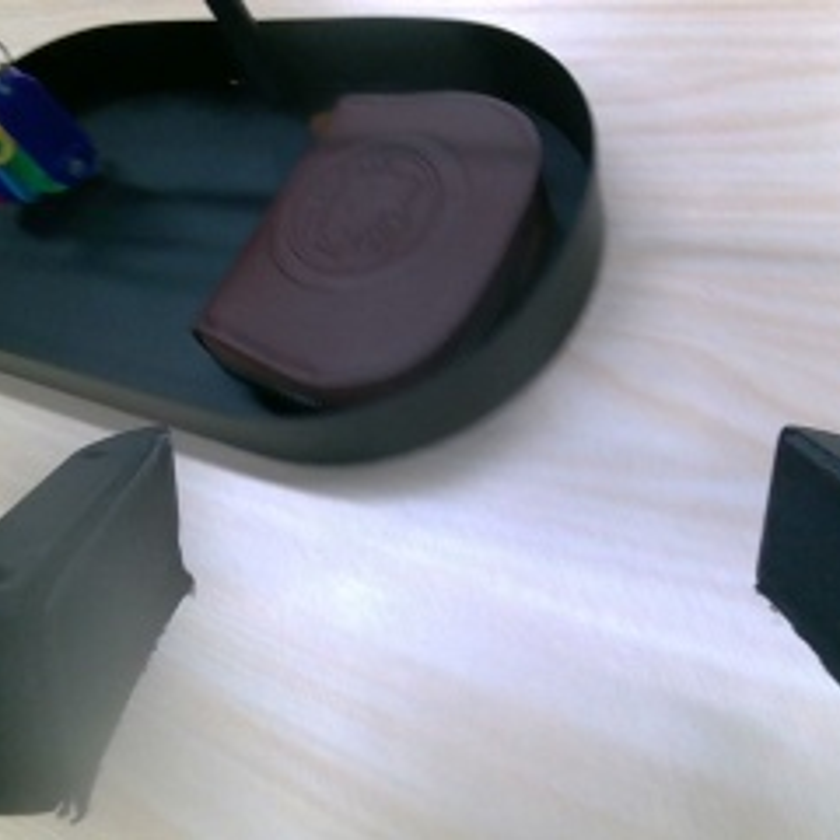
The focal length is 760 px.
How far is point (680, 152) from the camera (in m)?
0.23
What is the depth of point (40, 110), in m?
0.28
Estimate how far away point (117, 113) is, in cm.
34.0
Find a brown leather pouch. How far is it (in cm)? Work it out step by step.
Location: (393, 243)
Edge pixels: (295, 401), (492, 99)
Apparent span = sqrt((492 - 295)**2 + (401 - 99)**2) = 361 px
Physical span ~ 10.8 cm
Depth = focal length * physical span / apparent span = 760 * 10.8 / 361 = 22.7 cm
